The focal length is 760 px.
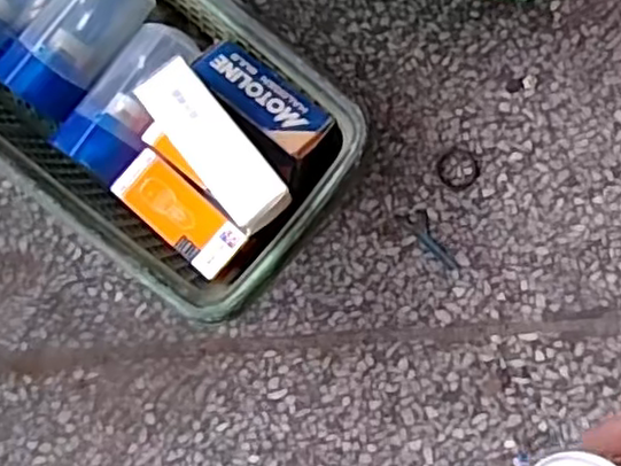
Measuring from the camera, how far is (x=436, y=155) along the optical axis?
1.306 feet

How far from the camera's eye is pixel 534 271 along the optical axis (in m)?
0.40

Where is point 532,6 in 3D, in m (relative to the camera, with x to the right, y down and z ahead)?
(0.118, -0.121, 0.397)

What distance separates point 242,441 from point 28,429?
0.11 m

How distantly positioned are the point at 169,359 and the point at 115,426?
0.143 feet

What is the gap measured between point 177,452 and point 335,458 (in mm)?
81

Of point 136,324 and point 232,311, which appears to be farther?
point 136,324

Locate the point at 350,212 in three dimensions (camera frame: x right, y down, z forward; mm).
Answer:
(21, -11, 399)

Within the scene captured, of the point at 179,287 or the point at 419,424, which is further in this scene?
the point at 419,424

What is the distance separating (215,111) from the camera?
1.043 ft

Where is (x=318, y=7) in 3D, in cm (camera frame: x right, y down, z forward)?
(0.4, -12.2, 40.3)

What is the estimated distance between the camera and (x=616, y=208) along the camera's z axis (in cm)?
39.4

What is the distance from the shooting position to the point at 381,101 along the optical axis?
1.314 feet

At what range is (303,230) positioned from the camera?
331 mm

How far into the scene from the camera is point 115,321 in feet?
1.32

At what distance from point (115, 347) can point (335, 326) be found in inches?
4.53

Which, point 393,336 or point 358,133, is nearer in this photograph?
point 358,133

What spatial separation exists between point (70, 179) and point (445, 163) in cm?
19.3

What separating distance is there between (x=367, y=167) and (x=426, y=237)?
4.7cm

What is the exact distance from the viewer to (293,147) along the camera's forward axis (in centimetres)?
33.8

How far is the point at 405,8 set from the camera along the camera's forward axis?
0.40m
